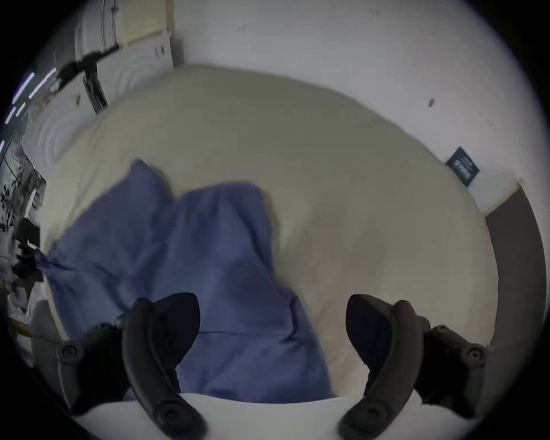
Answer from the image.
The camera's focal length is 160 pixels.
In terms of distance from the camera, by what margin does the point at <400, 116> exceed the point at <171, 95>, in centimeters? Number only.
8.6
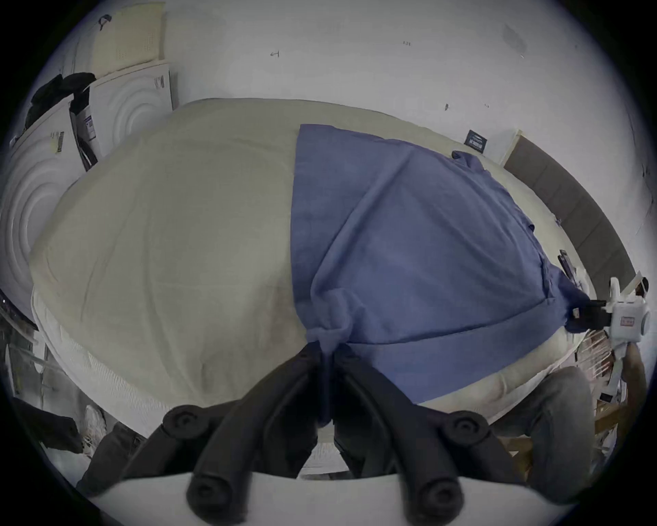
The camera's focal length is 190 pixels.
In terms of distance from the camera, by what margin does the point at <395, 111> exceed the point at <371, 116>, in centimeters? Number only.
15.6
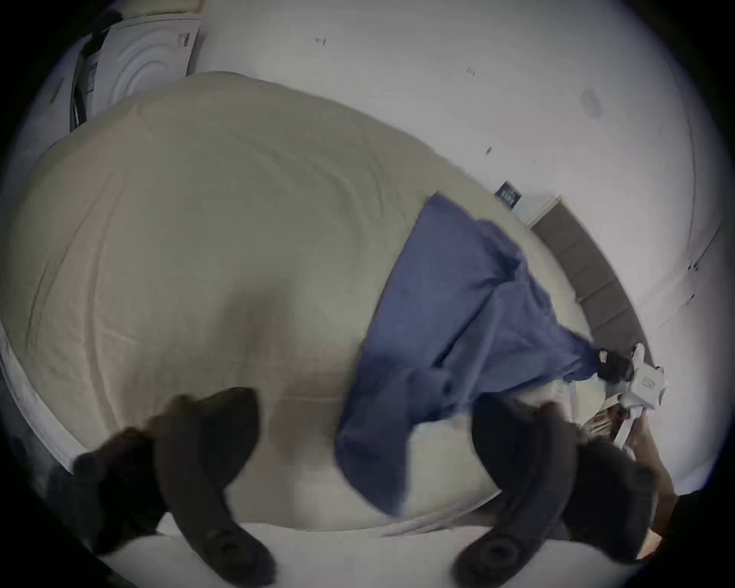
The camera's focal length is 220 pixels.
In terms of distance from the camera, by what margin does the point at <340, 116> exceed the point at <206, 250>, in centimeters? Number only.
36.7
